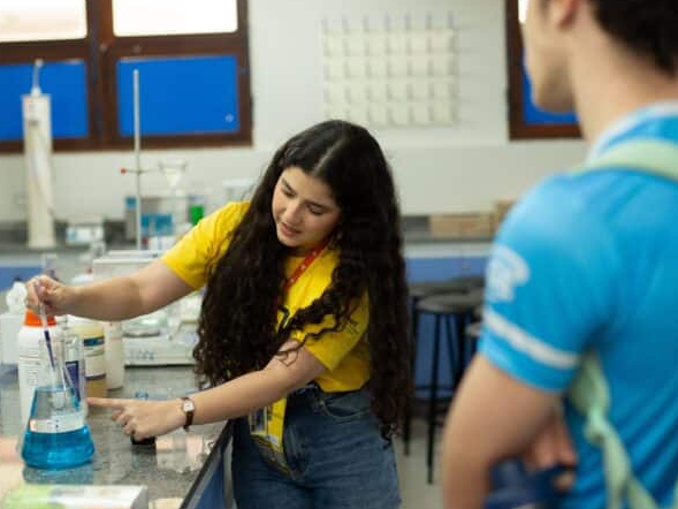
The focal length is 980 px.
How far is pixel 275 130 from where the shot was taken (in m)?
5.23

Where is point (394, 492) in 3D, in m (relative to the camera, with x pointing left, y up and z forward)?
(-0.11, -0.49, 2.01)

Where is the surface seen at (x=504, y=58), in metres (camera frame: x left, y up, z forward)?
(-0.87, 1.03, 5.13)

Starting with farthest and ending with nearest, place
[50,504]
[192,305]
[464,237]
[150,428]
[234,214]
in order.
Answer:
[464,237], [192,305], [234,214], [150,428], [50,504]

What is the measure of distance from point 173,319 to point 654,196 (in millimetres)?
2003

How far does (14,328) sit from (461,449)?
1611mm

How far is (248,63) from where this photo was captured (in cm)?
519

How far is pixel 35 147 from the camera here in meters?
4.96

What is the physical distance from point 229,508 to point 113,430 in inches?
23.6

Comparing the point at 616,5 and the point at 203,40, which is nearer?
the point at 616,5

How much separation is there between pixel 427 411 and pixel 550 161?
1.47 meters

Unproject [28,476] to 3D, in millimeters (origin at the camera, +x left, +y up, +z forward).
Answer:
(517, -369, 1625)

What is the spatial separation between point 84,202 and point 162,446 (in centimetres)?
373

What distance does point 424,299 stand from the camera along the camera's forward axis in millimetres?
4253

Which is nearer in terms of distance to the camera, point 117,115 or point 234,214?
point 234,214

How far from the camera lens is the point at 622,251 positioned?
2.85 feet

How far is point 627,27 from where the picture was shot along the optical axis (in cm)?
92

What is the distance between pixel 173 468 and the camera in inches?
66.2

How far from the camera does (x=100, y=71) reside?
5257 millimetres

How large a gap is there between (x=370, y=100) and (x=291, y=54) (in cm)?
48

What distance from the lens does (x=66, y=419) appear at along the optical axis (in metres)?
1.68

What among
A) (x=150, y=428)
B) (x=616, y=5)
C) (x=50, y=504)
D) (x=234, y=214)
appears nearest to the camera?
(x=616, y=5)

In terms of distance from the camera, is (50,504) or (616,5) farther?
(50,504)
